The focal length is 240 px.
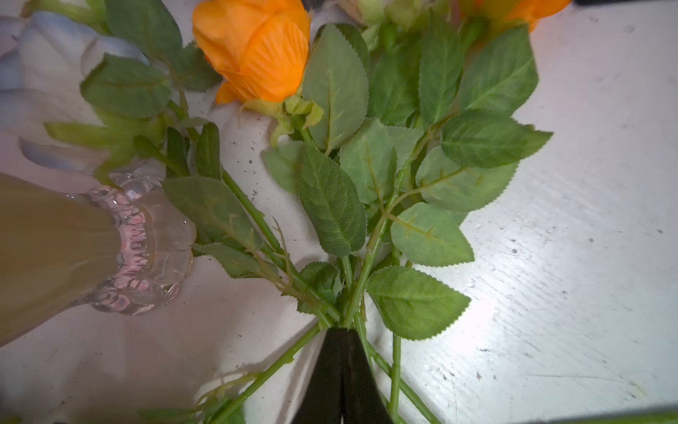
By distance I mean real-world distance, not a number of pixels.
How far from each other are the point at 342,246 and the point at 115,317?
175 mm

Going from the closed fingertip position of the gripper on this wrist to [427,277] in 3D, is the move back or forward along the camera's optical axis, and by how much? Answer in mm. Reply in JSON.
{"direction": "forward", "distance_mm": 28}

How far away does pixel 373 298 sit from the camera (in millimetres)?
133

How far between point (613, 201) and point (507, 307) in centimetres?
8.6

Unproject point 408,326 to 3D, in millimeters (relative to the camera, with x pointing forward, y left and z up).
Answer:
(124, -36, -57)

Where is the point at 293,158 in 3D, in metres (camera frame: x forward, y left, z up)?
(0.147, 0.029, 0.029)

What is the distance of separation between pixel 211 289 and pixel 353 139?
0.442 ft

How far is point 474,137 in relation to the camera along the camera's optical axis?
0.410ft

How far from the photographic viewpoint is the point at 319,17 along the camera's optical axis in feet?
0.528

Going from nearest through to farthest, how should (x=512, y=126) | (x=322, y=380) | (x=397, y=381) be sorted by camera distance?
(x=322, y=380)
(x=512, y=126)
(x=397, y=381)

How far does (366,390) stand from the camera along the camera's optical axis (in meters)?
0.063

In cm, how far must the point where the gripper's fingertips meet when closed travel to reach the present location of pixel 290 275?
5.6

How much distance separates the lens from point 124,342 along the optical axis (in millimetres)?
168

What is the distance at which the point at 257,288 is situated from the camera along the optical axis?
0.527 feet

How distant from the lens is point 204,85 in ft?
0.548

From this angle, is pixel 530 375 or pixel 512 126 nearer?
pixel 512 126

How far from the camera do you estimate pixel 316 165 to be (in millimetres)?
132

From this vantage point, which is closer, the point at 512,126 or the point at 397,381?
the point at 512,126

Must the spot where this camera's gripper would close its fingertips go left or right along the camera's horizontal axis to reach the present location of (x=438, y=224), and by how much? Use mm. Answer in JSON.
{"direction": "right", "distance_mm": 54}

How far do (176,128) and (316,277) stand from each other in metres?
0.131

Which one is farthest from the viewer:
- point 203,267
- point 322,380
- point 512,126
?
point 203,267

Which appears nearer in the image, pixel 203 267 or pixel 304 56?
pixel 304 56

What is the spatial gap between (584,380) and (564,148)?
130 mm

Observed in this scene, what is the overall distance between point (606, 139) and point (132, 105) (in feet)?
0.915

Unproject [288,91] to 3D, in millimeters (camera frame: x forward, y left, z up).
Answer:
(139, 30, 64)

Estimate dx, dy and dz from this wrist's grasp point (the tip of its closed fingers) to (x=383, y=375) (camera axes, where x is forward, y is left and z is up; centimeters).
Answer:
(5.4, -2.7, -4.8)

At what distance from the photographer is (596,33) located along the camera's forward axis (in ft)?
0.478
